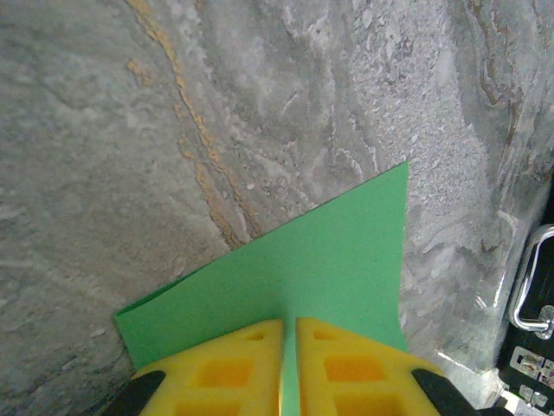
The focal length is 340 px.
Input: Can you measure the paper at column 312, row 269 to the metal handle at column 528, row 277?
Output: Approximately 11.5 in.
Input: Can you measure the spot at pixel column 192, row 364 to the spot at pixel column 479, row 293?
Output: Approximately 9.1 in.
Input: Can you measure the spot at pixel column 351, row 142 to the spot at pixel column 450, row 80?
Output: Approximately 2.3 in.
